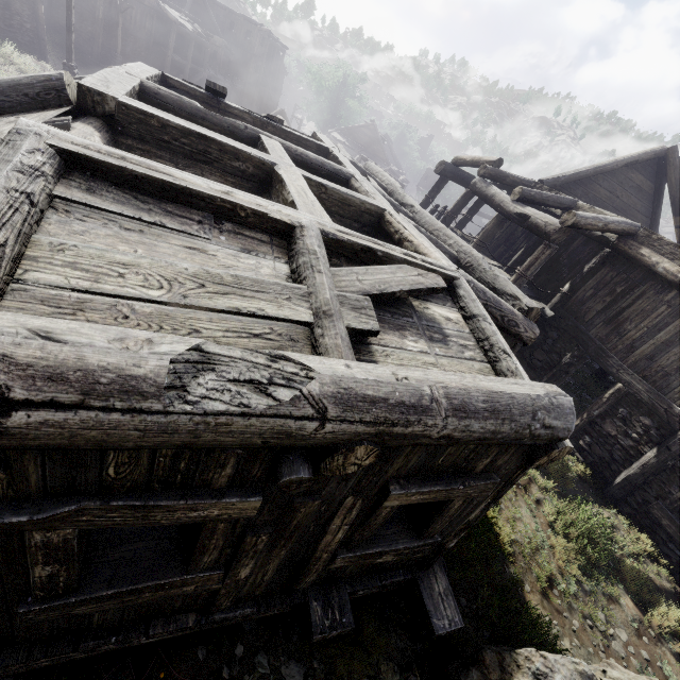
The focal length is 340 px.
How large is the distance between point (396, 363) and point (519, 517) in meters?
5.96

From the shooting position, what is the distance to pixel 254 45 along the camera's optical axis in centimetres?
4103

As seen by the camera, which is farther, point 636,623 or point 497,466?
point 636,623

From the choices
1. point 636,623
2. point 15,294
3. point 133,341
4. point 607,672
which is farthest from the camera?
point 636,623

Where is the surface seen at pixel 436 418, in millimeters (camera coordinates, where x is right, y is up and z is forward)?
(655, -532, 2314)

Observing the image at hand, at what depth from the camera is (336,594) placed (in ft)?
12.7

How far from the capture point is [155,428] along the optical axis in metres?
1.57

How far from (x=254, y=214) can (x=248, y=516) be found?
8.47 feet

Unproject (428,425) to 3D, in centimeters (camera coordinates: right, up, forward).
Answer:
(60, -58, 229)

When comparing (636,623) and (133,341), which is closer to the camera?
(133,341)

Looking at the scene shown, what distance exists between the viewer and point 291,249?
10.8ft

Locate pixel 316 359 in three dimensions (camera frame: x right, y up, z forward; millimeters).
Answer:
(-147, -121, 2086)

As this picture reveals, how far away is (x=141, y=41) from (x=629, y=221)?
40979 mm

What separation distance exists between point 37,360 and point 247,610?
3.38 metres

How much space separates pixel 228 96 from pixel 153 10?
10.6 m

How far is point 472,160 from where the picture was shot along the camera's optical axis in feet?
42.8

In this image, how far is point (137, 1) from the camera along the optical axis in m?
28.6

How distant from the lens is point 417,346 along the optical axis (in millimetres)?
3367

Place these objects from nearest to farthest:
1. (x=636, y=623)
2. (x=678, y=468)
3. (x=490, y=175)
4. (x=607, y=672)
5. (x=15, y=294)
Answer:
(x=15, y=294) → (x=607, y=672) → (x=636, y=623) → (x=678, y=468) → (x=490, y=175)

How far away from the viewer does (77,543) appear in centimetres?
201

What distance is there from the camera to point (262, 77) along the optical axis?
48094mm

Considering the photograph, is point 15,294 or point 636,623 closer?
point 15,294

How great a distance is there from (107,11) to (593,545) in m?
43.6
